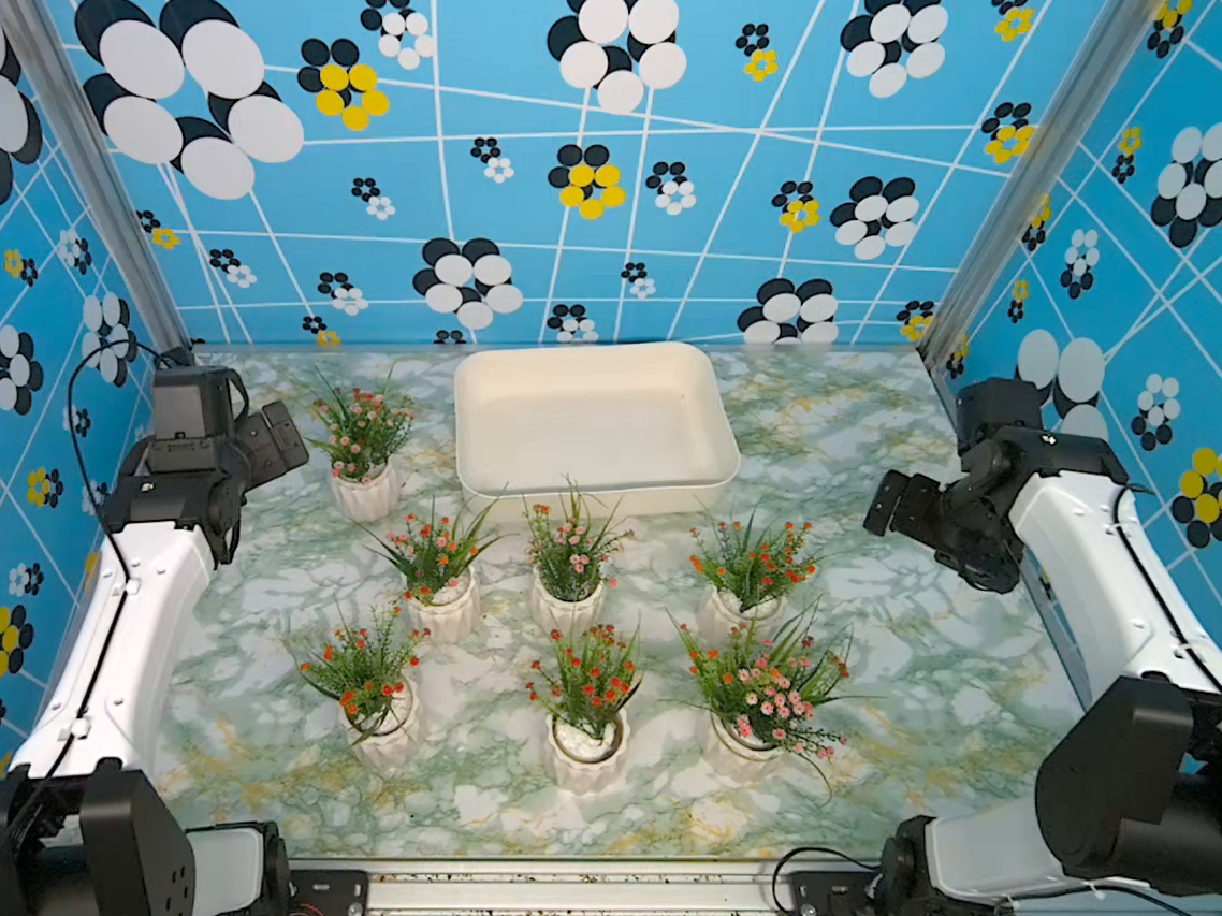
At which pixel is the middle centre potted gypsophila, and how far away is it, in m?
(570, 548), 0.859 m
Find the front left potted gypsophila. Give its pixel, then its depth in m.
(369, 672), 0.787 m
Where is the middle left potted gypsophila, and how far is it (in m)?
(436, 555), 0.850 m
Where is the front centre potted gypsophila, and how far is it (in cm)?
(590, 683), 74.4 cm
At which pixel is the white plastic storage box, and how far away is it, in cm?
(645, 426), 115.1 cm
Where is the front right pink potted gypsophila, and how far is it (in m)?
(764, 693), 0.734 m
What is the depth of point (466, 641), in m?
0.926
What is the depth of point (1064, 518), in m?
0.540
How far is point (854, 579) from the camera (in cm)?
98.0
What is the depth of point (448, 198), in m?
1.078
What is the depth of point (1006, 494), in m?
0.599
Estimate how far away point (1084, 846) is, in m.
0.445
